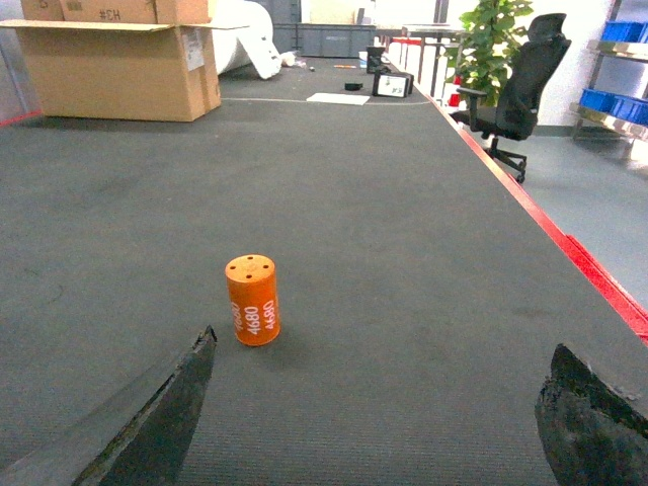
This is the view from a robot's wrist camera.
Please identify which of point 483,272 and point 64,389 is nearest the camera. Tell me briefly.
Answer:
Point 64,389 is nearer.
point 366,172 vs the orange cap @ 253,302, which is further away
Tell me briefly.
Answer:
Probably point 366,172.
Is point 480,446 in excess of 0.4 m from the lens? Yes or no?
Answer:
no
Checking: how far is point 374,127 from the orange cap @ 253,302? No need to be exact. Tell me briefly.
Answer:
Roughly 0.90 m in a straight line.
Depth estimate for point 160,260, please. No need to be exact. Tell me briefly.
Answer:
It's 0.53 m away.
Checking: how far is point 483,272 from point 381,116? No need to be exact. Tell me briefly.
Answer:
Roughly 0.87 m.
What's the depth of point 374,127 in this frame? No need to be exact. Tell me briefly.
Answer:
Somewhere near 1.16 m.
